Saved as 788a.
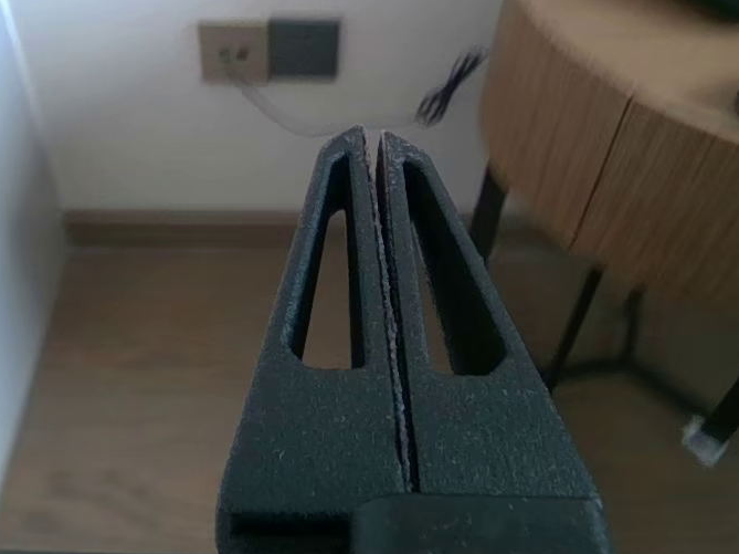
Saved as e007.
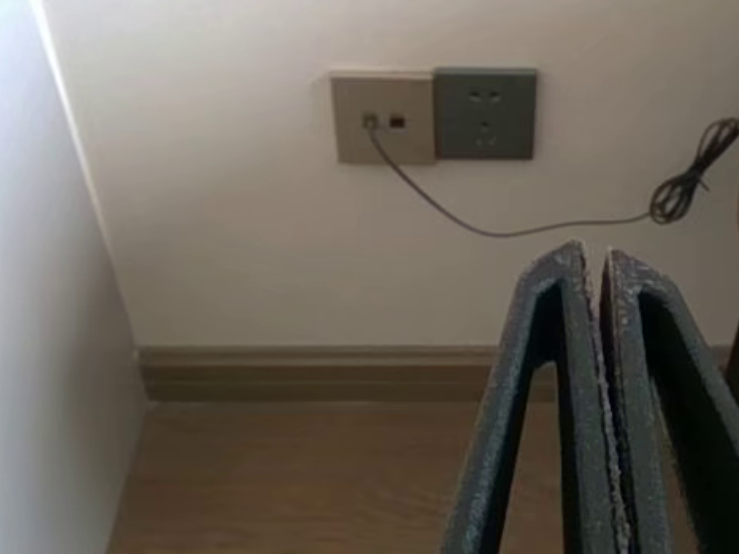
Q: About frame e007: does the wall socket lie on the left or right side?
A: right
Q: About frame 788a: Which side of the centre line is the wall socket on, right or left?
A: left
